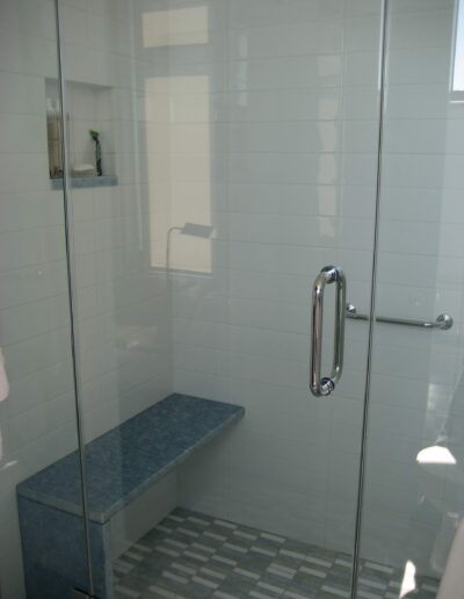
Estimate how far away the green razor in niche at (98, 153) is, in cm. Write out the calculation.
Edges: (93, 129), (101, 175)
Real size ≈ 16.5 cm
Size in the image = √((101 - 93)² + (175 - 129)²) = 47 px
Focal length ≈ 680 px
Depth = focal length · real size / size in the image = 680 · 16.5 / 47 = 238.7 cm
